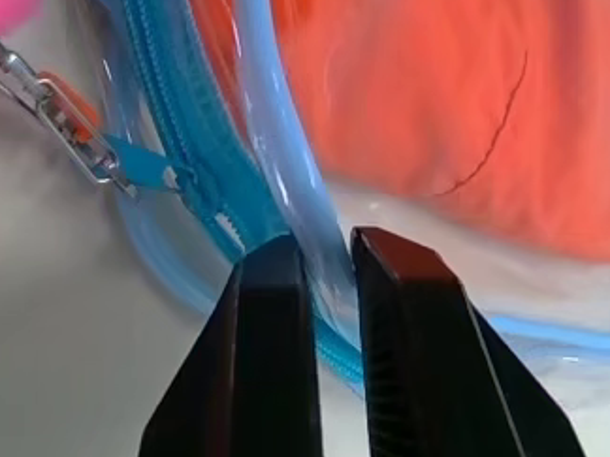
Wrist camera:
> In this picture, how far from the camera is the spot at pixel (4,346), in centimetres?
10.4
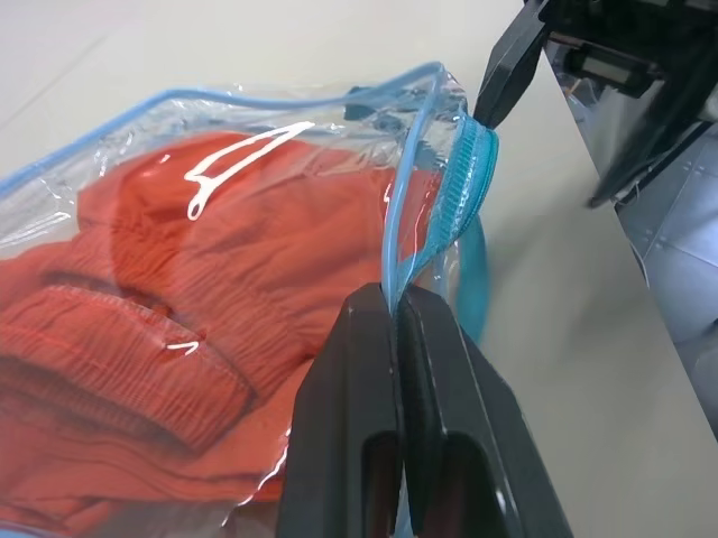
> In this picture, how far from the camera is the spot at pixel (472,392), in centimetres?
6.3
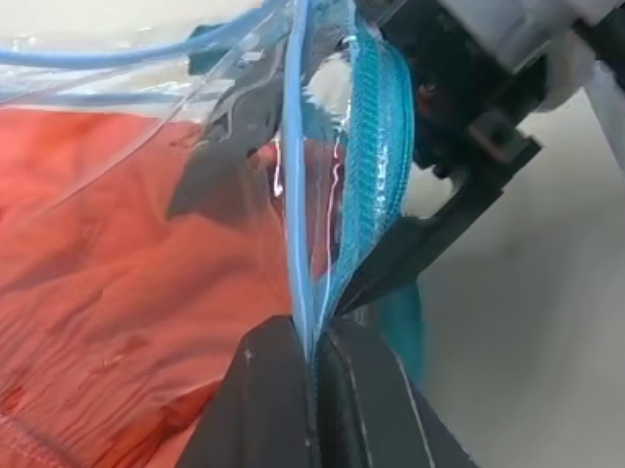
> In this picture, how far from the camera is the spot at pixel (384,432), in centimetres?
6.6
